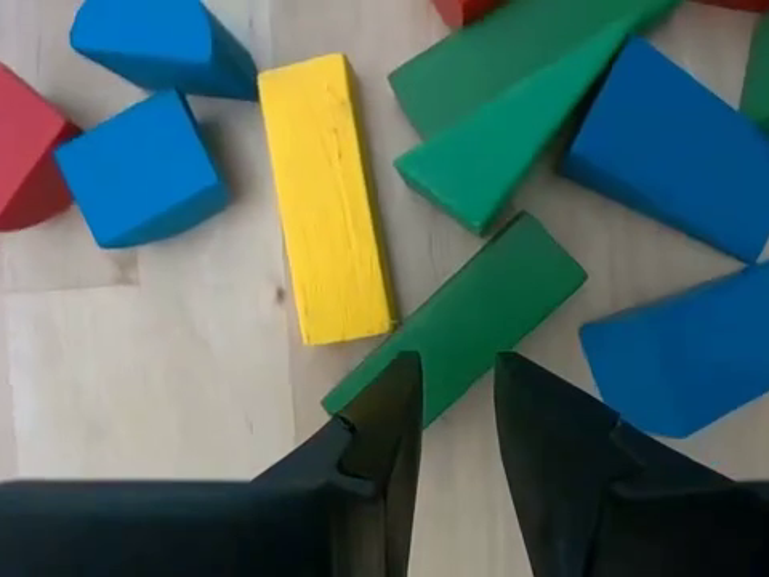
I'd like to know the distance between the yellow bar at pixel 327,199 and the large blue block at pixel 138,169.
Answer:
About 4.9 centimeters.
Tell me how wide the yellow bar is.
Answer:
About 2.4 centimeters.
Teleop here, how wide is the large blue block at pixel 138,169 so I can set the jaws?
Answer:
About 3.7 centimeters.
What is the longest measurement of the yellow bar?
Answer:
About 7.2 centimeters.
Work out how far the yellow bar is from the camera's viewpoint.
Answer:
About 13.3 centimeters.
